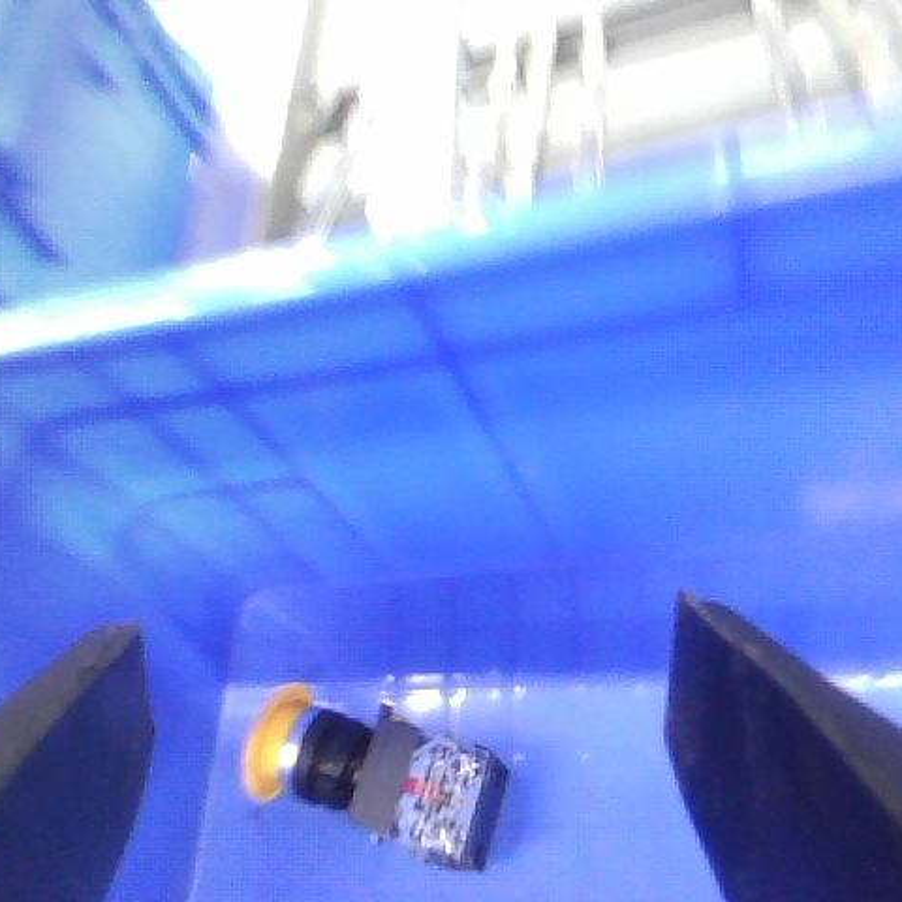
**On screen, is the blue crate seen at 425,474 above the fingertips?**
Yes.

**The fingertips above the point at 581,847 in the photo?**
Yes.

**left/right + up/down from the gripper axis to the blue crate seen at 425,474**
Right 0.7 centimetres and down 4.2 centimetres.

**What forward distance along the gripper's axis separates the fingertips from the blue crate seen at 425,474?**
16.5 centimetres.

